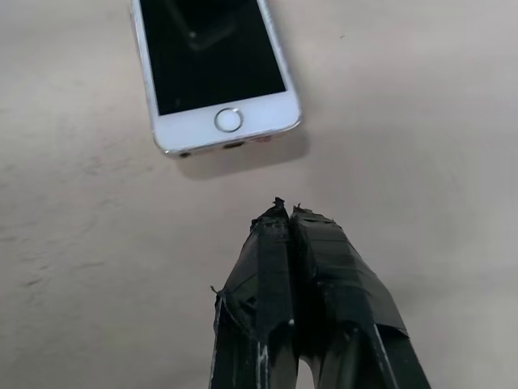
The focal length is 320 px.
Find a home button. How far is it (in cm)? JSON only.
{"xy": [228, 121], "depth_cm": 12.3}
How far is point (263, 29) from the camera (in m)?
0.133
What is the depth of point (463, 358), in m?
0.101
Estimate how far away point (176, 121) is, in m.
0.121
